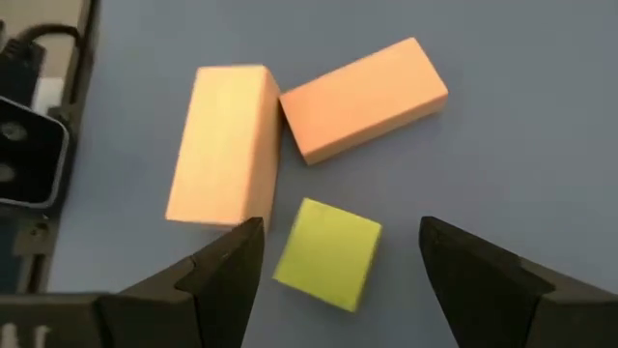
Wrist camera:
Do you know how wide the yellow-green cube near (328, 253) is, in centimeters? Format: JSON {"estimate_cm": 2.7}
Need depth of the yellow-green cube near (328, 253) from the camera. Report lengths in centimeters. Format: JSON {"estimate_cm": 9.6}
